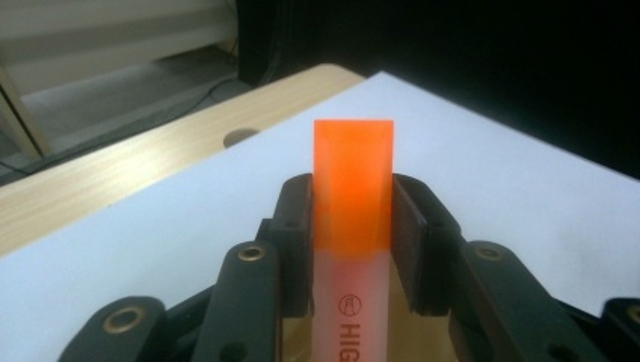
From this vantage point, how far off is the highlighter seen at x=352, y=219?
about 0.09 meters

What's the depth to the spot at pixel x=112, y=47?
about 1.25 meters

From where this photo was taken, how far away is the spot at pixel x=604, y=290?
about 0.25 meters

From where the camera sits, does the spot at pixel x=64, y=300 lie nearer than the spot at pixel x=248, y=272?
no

